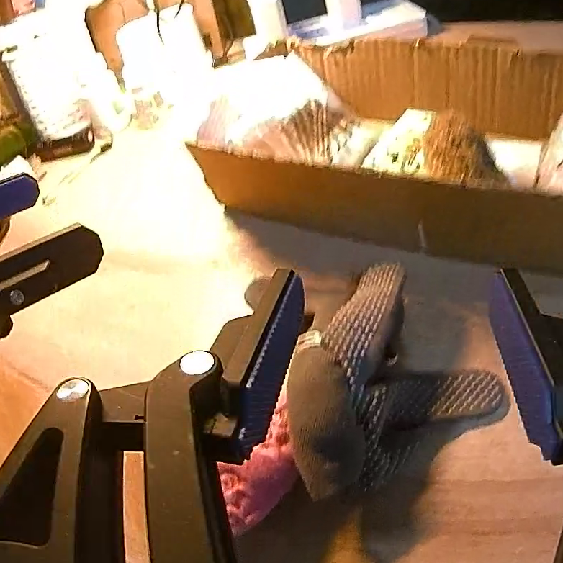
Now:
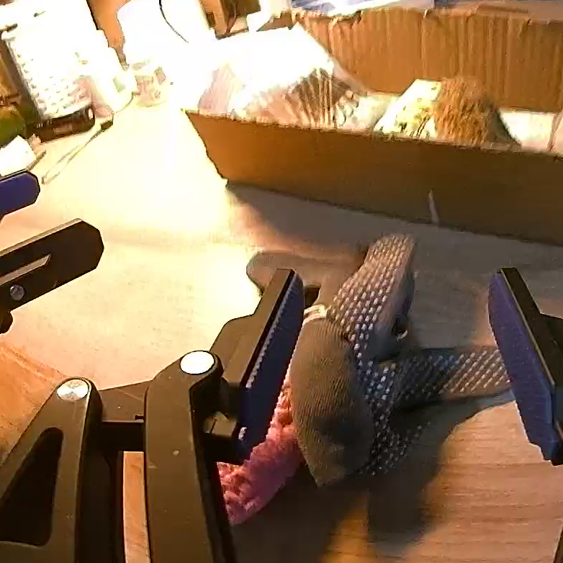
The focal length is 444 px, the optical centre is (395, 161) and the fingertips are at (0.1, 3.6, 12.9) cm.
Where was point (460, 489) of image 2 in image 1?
[448, 504]
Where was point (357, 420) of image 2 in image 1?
[350, 439]
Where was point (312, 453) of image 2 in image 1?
[307, 470]
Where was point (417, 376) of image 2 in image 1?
[406, 398]
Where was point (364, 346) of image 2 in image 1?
[357, 371]
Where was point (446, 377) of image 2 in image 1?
[434, 399]
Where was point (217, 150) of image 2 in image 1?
[214, 179]
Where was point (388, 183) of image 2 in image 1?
[379, 214]
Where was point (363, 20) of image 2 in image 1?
[356, 50]
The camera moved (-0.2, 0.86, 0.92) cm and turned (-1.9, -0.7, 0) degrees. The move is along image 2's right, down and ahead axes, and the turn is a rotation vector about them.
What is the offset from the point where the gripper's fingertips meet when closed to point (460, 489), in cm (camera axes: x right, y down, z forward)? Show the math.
In image 1: (448, 504)
Lens distortion: too large to triangulate
Depth by eye ≈ 13.4 cm
Right of the camera ≈ 2.5 cm
Down from the camera ≈ 12.5 cm
Offset = (right, down, depth) - fingertips = (2.5, 12.5, 13.4) - (0.1, 3.6, 12.9) = (2.4, 8.9, 0.5) cm
If I closed now, would that point be between the fingertips? no
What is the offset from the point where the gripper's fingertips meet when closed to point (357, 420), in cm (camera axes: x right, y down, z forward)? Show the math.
In image 1: (350, 439)
Lens distortion: too large to triangulate
Depth by eye ≈ 13.4 cm
Right of the camera ≈ -1.3 cm
Down from the camera ≈ 8.9 cm
Offset = (right, down, depth) - fingertips = (-1.3, 8.9, 13.4) - (0.1, 3.6, 12.9) = (-1.4, 5.3, 0.5) cm
If I closed now, would that point be between the fingertips? no
